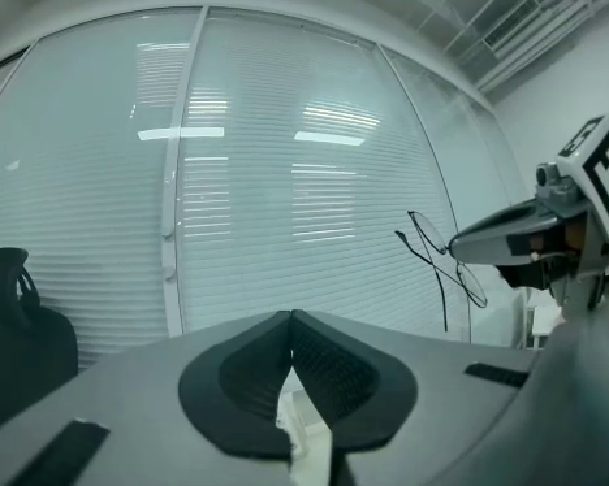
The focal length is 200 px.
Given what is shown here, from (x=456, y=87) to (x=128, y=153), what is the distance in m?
2.582

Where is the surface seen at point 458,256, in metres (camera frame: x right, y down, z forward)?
(0.156, 0.017, 0.172)

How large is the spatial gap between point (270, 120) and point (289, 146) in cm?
11.6

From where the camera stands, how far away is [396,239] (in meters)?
0.661

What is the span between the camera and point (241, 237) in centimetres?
48.5

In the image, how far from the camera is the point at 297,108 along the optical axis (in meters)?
0.605

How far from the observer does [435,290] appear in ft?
2.292

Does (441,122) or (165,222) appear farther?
(441,122)

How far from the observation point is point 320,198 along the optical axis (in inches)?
22.86

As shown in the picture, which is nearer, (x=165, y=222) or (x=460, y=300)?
(x=165, y=222)

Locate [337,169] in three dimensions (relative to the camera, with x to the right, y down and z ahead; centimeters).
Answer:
(11.2, -24.3, 62.0)

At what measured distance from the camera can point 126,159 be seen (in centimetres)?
38.6

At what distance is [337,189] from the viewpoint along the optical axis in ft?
1.990

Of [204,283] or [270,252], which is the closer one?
[204,283]

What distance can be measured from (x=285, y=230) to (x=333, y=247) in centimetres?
15.1

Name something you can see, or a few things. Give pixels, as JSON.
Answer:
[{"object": "glasses", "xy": [445, 263]}]

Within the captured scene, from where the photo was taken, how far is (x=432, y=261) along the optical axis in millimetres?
710

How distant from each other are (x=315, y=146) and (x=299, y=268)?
0.402 meters
